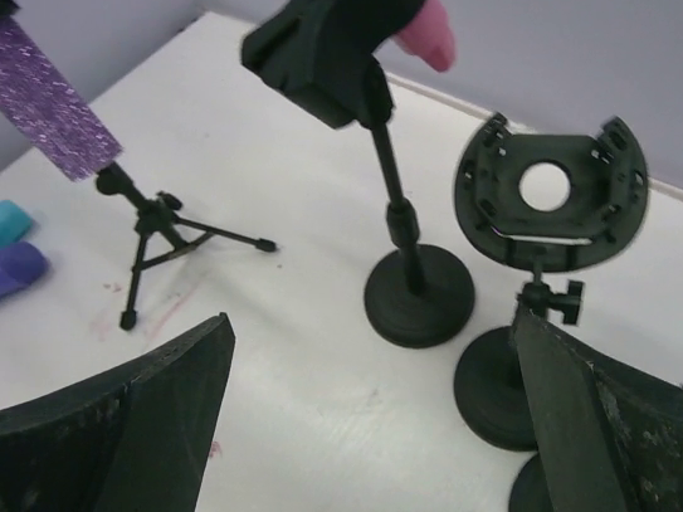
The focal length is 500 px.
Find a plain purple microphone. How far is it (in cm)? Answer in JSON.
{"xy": [19, 263], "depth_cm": 54.5}
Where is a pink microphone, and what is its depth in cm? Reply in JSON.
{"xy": [427, 39], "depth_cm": 25.7}
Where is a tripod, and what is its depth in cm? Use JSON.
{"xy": [159, 217], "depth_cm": 49.0}
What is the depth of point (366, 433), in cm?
43.6
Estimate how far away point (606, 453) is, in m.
0.089
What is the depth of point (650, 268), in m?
0.481
